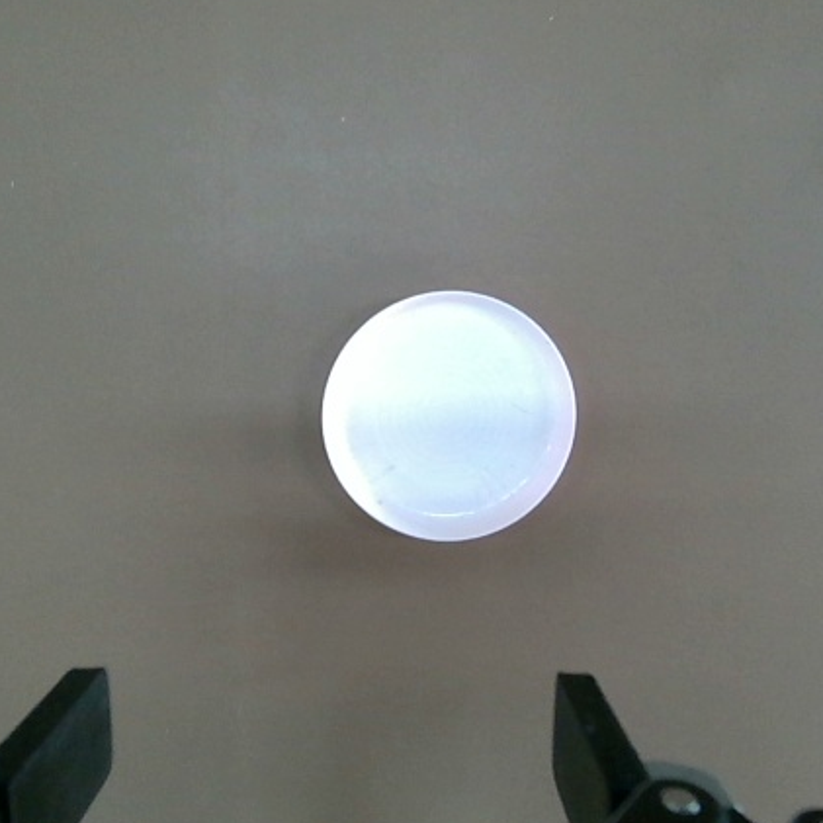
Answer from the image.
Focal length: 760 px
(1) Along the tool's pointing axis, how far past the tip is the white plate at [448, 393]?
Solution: The approach depth from the fingertips to the white plate at [448, 393] is about 405 mm.
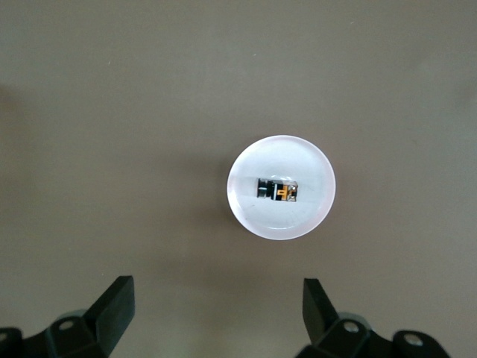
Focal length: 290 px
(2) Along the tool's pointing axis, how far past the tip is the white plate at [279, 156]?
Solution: The approach depth from the fingertips to the white plate at [279, 156] is about 340 mm.
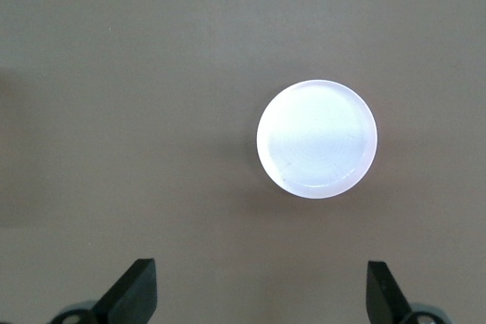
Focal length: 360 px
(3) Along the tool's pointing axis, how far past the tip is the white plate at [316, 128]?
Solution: The approach depth from the fingertips to the white plate at [316, 128] is about 405 mm.
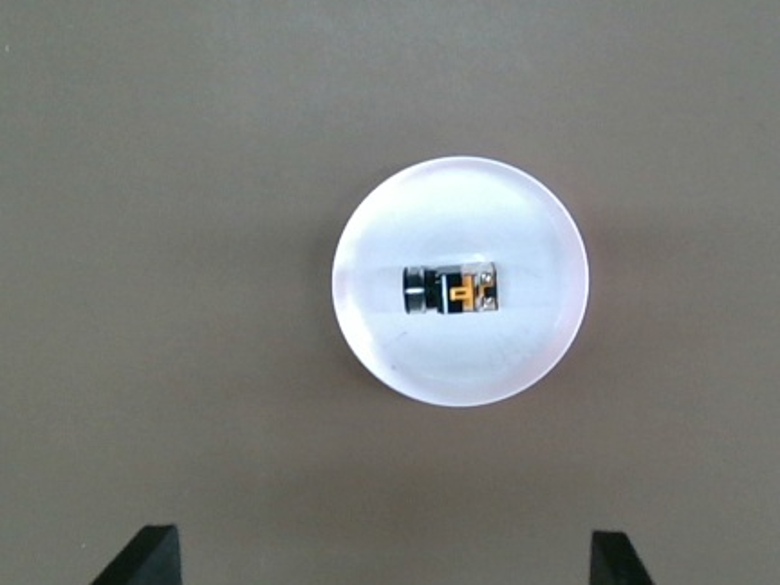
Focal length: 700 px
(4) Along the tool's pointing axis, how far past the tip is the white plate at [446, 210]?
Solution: The approach depth from the fingertips to the white plate at [446, 210] is about 352 mm.
